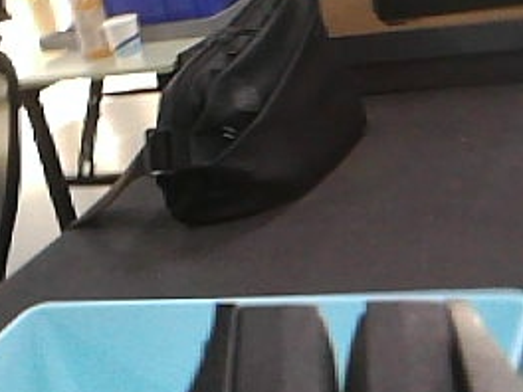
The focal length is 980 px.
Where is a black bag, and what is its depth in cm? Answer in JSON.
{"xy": [262, 111], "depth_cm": 91.8}
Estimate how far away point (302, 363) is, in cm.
9.7
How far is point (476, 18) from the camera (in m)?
1.175
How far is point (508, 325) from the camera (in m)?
0.501
